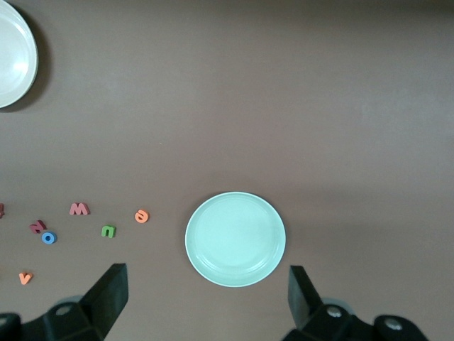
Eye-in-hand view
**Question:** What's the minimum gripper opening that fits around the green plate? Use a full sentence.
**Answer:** The width across the green plate works out to 7.9 inches.

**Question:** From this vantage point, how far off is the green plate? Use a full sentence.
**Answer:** From where the picture was taken, the green plate is about 22.1 inches away.

